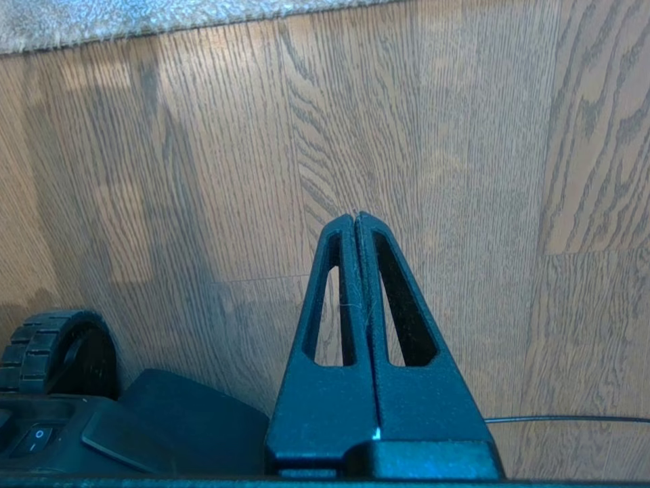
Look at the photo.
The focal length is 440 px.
How far is the spot at (611,235) from where the picture was taken? (in m)
Answer: 0.471m
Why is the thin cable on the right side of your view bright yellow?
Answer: The thin cable on the right isn't yellow; it is dark, close to black.
Find the depth of the base wheel at (53,352). (in m)
Answer: 0.442m
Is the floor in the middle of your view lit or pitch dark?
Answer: Lit
What distance is there between the spot at (639,358) and the base wheel at (53,352)? (in m)
Answer: 0.676m
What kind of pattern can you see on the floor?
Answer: The floor has a streaky wood-grain pattern running along its planks.
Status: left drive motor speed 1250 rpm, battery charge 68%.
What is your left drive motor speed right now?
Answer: My left drive motor speed is 1250 rpm.
What distance is the spot at (416,178) from the camera at? (in m)
Answer: 0.453m
